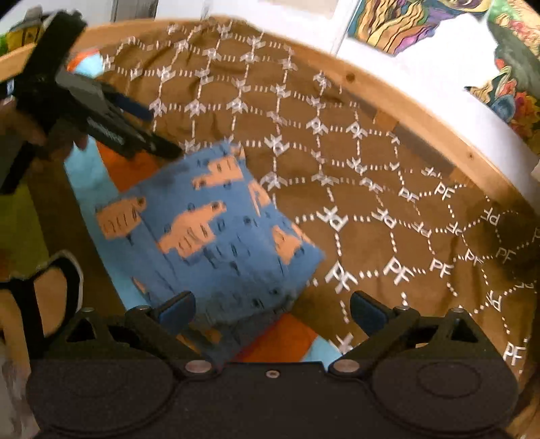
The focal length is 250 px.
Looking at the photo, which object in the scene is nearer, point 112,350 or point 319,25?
point 112,350

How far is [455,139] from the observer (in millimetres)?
352

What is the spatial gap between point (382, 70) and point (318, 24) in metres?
0.20

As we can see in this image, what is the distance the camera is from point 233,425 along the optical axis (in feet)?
0.12

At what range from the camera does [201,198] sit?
25.8cm

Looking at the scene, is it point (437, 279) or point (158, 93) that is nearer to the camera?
point (437, 279)

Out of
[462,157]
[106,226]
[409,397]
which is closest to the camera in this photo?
[409,397]

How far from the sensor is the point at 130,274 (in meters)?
0.23

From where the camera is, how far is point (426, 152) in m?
0.41

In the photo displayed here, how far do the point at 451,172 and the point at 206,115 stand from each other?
1.497 ft

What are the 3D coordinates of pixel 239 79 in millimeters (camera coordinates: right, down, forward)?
(-63, -287, 408)

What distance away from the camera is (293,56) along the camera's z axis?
429 mm

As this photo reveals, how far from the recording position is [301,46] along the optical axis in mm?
457

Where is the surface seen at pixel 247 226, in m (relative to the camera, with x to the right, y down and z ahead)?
(-0.026, -0.006, 0.249)

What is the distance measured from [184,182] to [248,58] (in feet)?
1.05

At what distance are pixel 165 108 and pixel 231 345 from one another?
0.38 meters

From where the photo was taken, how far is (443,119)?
0.39m

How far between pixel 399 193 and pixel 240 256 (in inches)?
11.23

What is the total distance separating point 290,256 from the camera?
0.813 feet

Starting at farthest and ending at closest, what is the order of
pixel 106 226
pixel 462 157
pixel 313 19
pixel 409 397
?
1. pixel 313 19
2. pixel 462 157
3. pixel 106 226
4. pixel 409 397

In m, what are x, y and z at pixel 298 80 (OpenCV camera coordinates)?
(0.047, -0.288, 0.417)

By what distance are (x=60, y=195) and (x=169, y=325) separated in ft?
1.02

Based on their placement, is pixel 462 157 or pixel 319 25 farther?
pixel 319 25
